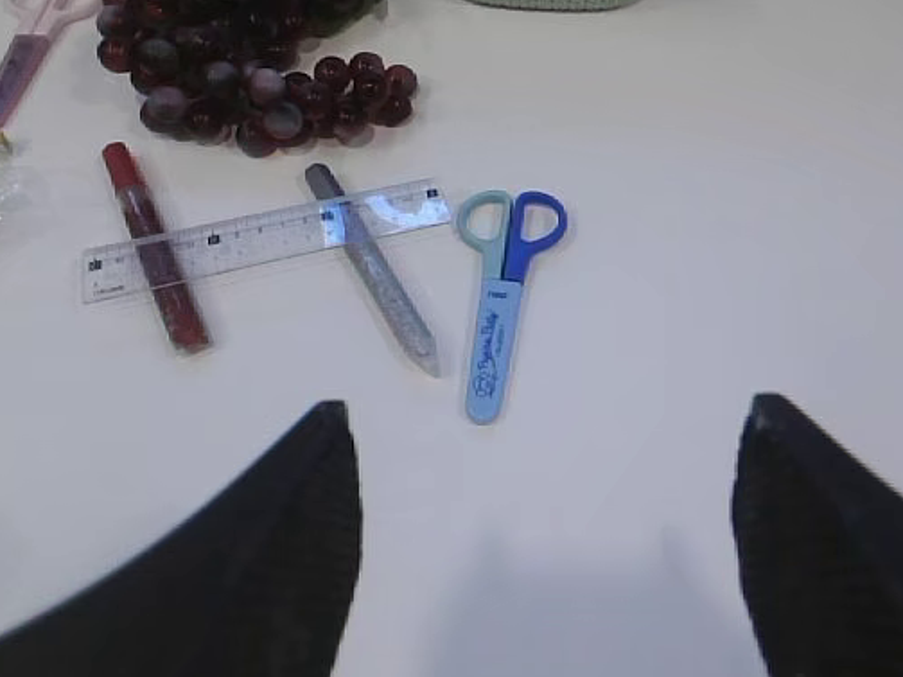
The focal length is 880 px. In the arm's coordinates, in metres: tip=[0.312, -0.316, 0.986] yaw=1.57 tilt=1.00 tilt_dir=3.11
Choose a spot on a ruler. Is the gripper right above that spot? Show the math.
Ruler: pixel (255, 239)
Going straight down, the gripper lands at: (503, 661)
Gap right in the picture: about -0.114 m
Gap up in the picture: about 0.174 m
Picture right, in the arm's axes = (cos(yaw), sin(yaw)) = (cos(1.57), sin(1.57)) = (0.001, 1.000)
Picture up, in the arm's axes = (-sin(yaw), cos(yaw)) = (-1.000, 0.001)
Move = gap right * picture right + gap up * picture up = -0.114 * (0.001, 1.000) + 0.174 * (-1.000, 0.001) = (-0.174, -0.114) m
Goal = tip + move = (0.312, -0.316) + (-0.174, -0.114) = (0.138, -0.430) m
Distance to move = sqrt((-0.174)^2 + (-0.114)^2) = 0.208 m
Lined up (within 0.02 m)? 0.208 >= 0.02, so no
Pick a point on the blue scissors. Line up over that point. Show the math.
Blue scissors: pixel (507, 254)
Going straight down, the gripper lands at: (503, 661)
Gap right in the picture: about 0.000 m
Gap up in the picture: about 0.172 m
Picture right, in the arm's axes = (cos(yaw), sin(yaw)) = (cos(1.57), sin(1.57)) = (0.001, 1.000)
Picture up, in the arm's axes = (-sin(yaw), cos(yaw)) = (-1.000, 0.001)
Move = gap right * picture right + gap up * picture up = 0.000 * (0.001, 1.000) + 0.172 * (-1.000, 0.001) = (-0.172, 0.000) m
Goal = tip + move = (0.312, -0.316) + (-0.172, 0.000) = (0.140, -0.316) m
Distance to move = sqrt((-0.172)^2 + 0.000^2) = 0.172 m
Lined up to begin with (within 0.02 m)? 0.172 >= 0.02, so no
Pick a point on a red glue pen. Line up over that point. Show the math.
Red glue pen: pixel (173, 293)
Going straight down, the gripper lands at: (503, 661)
Gap right in the picture: about -0.144 m
Gap up in the picture: about 0.146 m
Picture right, in the arm's axes = (cos(yaw), sin(yaw)) = (cos(1.57), sin(1.57)) = (0.001, 1.000)
Picture up, in the arm's axes = (-sin(yaw), cos(yaw)) = (-1.000, 0.001)
Move = gap right * picture right + gap up * picture up = -0.144 * (0.001, 1.000) + 0.146 * (-1.000, 0.001) = (-0.146, -0.144) m
Goal = tip + move = (0.312, -0.316) + (-0.146, -0.144) = (0.166, -0.460) m
Distance to move = sqrt((-0.146)^2 + (-0.144)^2) = 0.205 m
Lined up to begin with (within 0.02 m)? 0.205 >= 0.02, so no
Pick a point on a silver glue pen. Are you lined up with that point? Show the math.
Silver glue pen: pixel (363, 252)
Going straight down, the gripper lands at: (503, 661)
Gap right in the picture: about -0.065 m
Gap up in the picture: about 0.168 m
Picture right, in the arm's axes = (cos(yaw), sin(yaw)) = (cos(1.57), sin(1.57)) = (0.001, 1.000)
Picture up, in the arm's axes = (-sin(yaw), cos(yaw)) = (-1.000, 0.001)
Move = gap right * picture right + gap up * picture up = -0.065 * (0.001, 1.000) + 0.168 * (-1.000, 0.001) = (-0.168, -0.065) m
Goal = tip + move = (0.312, -0.316) + (-0.168, -0.065) = (0.144, -0.381) m
Distance to move = sqrt((-0.168)^2 + (-0.065)^2) = 0.180 m
Lined up (within 0.02 m)? 0.180 >= 0.02, so no
